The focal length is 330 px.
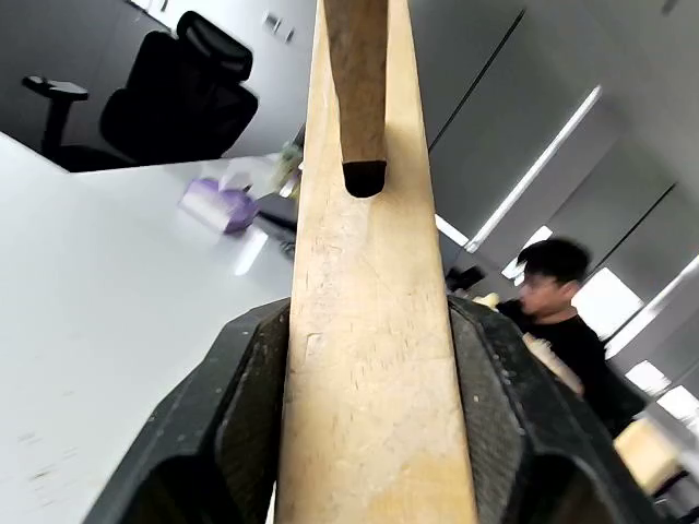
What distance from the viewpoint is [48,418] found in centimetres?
21.8

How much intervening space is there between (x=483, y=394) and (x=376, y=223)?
53 millimetres

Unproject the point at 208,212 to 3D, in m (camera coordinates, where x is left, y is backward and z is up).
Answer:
(0.279, -0.603, 0.130)

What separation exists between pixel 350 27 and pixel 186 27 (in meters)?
1.723

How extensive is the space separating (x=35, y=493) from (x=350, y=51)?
273mm

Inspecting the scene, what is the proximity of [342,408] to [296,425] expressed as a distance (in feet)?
0.035

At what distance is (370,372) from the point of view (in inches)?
3.09

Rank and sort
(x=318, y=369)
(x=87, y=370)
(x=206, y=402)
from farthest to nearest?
1. (x=87, y=370)
2. (x=318, y=369)
3. (x=206, y=402)

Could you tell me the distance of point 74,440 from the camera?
0.716 ft

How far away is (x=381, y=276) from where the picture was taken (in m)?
0.089

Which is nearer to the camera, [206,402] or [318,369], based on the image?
[206,402]

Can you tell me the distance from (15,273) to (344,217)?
0.355m

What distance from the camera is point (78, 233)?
0.381 m

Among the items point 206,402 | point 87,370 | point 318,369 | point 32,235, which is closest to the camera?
point 206,402

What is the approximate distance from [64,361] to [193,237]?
31.9 centimetres

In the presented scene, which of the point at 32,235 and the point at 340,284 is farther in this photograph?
the point at 32,235

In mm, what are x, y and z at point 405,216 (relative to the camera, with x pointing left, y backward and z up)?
(-13, -96, 19)

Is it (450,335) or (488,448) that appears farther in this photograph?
(450,335)

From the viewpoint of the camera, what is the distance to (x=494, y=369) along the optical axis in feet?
0.205

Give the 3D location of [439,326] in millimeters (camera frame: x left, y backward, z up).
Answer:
(-20, -83, -11)

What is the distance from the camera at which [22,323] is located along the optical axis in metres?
0.257

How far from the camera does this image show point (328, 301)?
0.285 feet

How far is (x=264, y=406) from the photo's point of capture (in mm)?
70
